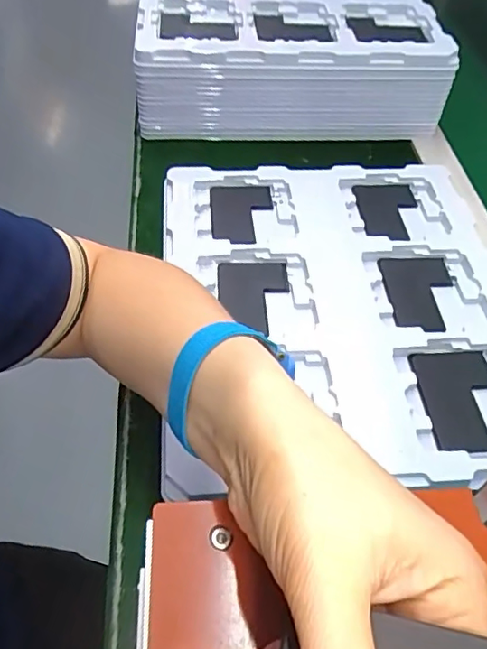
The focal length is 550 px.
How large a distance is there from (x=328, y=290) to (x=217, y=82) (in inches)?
9.81

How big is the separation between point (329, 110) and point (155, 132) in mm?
183

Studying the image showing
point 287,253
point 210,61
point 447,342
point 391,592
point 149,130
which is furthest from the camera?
point 149,130

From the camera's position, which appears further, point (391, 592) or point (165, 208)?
point (165, 208)

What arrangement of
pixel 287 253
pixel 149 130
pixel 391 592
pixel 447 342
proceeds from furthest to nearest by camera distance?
pixel 149 130 → pixel 287 253 → pixel 447 342 → pixel 391 592

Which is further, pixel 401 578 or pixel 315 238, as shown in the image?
pixel 315 238

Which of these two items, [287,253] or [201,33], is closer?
[287,253]

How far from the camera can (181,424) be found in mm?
251

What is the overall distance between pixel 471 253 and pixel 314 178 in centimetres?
15.9

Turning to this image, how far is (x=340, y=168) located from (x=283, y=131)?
0.281 ft

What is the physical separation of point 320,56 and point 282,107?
64mm

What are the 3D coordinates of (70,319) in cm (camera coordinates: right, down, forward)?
(-10.4, -0.3, 33.0)

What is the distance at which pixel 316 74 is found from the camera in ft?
1.717

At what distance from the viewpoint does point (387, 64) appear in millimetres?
522

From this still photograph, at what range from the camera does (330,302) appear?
0.440 metres

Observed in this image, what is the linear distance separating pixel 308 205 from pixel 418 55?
0.628 feet

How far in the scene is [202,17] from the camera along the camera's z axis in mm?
561

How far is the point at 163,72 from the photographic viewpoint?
0.517 metres

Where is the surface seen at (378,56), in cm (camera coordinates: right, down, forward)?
(12.8, -25.5, 51.6)

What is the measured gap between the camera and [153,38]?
1.713 feet

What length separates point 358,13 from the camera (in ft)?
1.915

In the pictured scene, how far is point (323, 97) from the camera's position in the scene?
54.6cm

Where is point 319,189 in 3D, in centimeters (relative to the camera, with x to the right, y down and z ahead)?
(7.2, -13.0, 52.4)
